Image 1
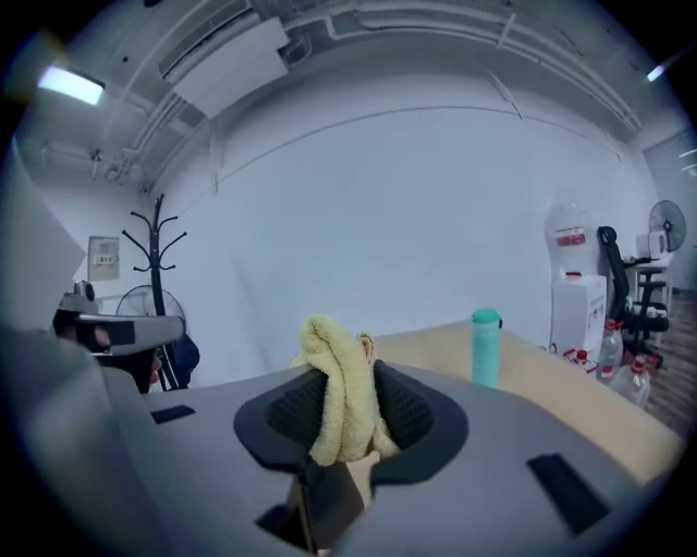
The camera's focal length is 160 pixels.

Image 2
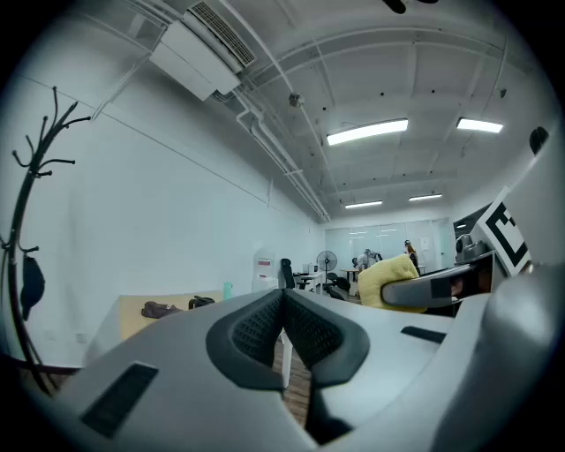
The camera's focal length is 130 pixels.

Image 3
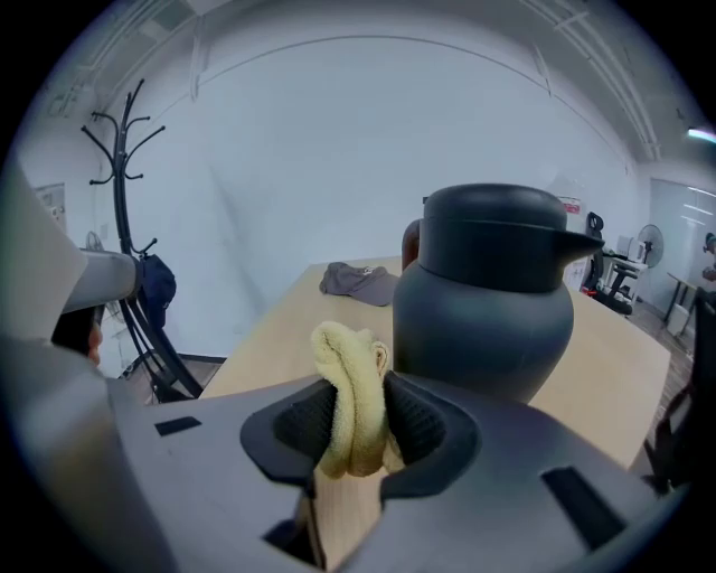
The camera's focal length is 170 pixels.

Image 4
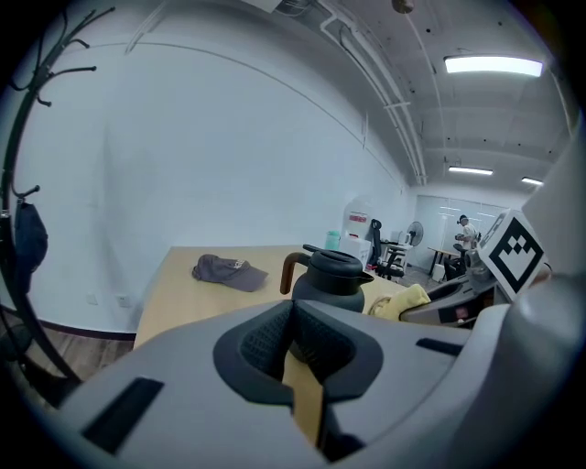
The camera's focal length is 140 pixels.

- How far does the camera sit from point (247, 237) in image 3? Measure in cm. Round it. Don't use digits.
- Eighty-five centimetres
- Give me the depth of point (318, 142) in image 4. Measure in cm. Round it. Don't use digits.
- One hundred seventeen centimetres
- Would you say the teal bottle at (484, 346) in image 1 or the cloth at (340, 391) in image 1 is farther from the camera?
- The teal bottle
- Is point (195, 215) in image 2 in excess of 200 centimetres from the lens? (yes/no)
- No
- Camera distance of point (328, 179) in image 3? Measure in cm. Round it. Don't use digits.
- Seventy-six centimetres
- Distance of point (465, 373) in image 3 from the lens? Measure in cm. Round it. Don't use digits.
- Nine centimetres
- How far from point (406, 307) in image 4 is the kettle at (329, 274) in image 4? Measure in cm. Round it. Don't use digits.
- Twelve centimetres
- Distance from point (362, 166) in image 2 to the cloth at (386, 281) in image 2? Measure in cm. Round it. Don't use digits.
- Four hundred thirty-seven centimetres
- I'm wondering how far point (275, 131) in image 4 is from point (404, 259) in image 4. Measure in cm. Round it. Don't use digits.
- Two hundred seventy-six centimetres
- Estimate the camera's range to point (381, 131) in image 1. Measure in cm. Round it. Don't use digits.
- Eighty-three centimetres
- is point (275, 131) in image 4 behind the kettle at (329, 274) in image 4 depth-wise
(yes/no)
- Yes
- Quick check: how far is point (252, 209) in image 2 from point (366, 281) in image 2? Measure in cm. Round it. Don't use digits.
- Two hundred ten centimetres
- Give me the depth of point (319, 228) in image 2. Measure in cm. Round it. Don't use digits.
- Five hundred fifty centimetres
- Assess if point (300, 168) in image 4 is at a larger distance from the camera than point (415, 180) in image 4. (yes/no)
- No
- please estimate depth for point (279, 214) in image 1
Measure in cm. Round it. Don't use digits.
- Ninety-eight centimetres
